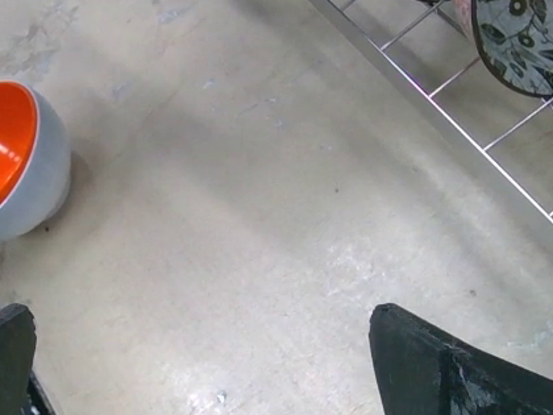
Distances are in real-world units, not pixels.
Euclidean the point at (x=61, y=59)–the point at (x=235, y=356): 32 cm
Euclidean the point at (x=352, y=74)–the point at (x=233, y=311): 16 cm
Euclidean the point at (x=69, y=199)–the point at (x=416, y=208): 25 cm
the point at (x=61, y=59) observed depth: 49 cm
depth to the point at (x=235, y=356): 31 cm
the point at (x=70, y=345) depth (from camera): 36 cm
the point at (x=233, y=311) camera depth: 32 cm
